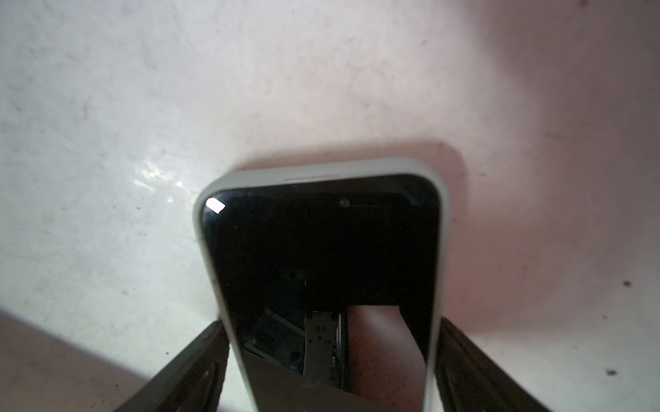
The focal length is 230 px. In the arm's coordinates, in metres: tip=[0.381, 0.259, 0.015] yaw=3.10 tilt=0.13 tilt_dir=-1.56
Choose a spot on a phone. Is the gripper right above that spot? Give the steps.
Phone: pixel (321, 250)
Going straight down, the gripper lands at: (327, 335)
Offset right in the picture ≈ -0.003 m
Offset up in the picture ≈ 0.042 m
Picture right, in the arm's axes = (cos(yaw), sin(yaw)) = (cos(3.10), sin(3.10)) = (-0.999, 0.042)
Picture up, in the arm's axes = (-sin(yaw), cos(yaw)) = (-0.042, -0.999)
Move = offset right × picture right + offset up × picture up = -0.003 × (-0.999, 0.042) + 0.042 × (-0.042, -0.999) = (0.001, -0.042) m
Target = tip + move = (0.381, 0.259) + (0.001, -0.042) = (0.382, 0.217) m
Distance to move = √(0.001² + (-0.042)²) = 0.042 m
Lined up (within 0.02 m)? 0.042 ≥ 0.02, so no
